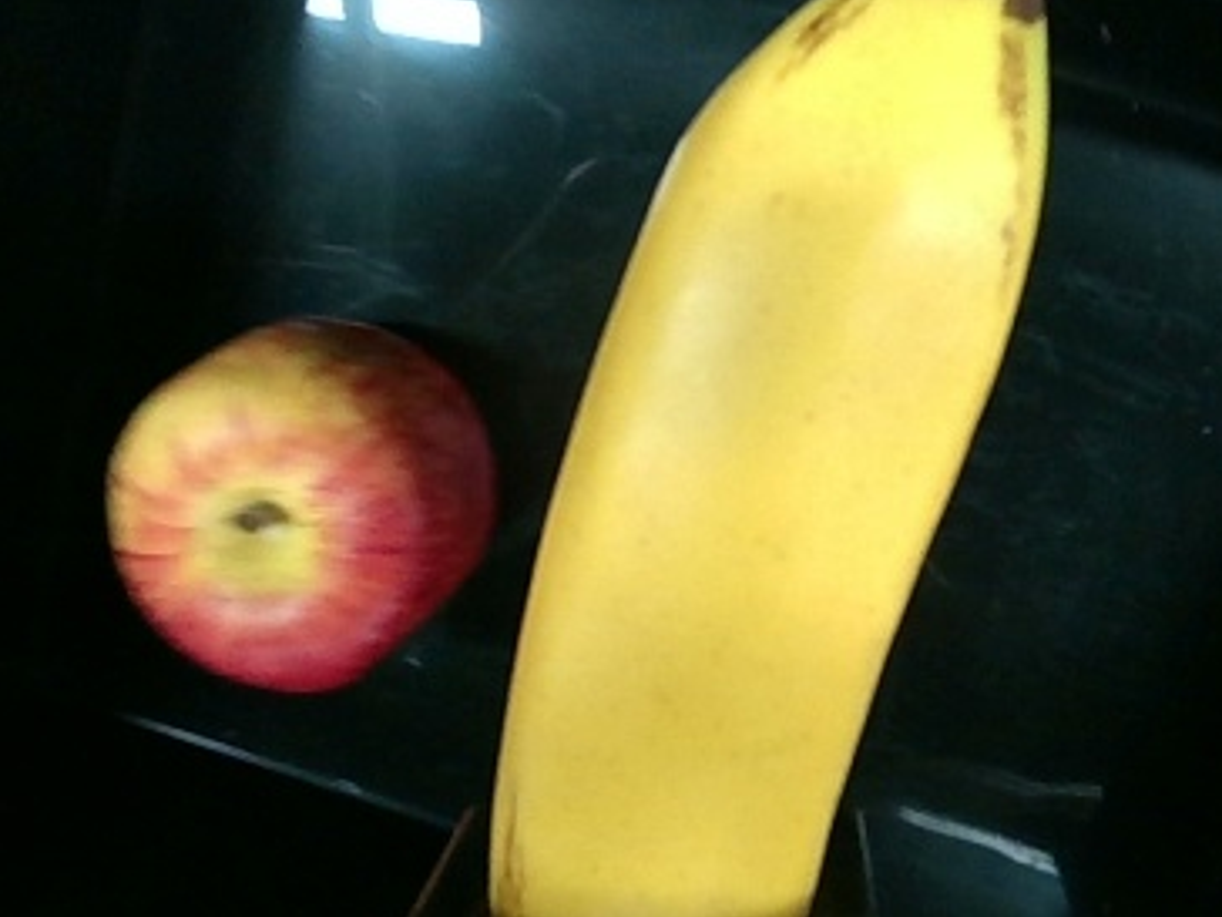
**Question:** What's the range from the camera to the apple at x=303, y=485 in cm? Reply in plain English.
**Answer:** Around 24.2cm.

**Question:** Compared to 4cm, is the apple at x=303, y=485 wider? Yes or no?
**Answer:** yes

**Question:** Taking depth into account, what's the distance between the apple at x=303, y=485 and the banana at x=793, y=367 in cm? Reply in plain English.
**Answer:** I get 15.7cm.

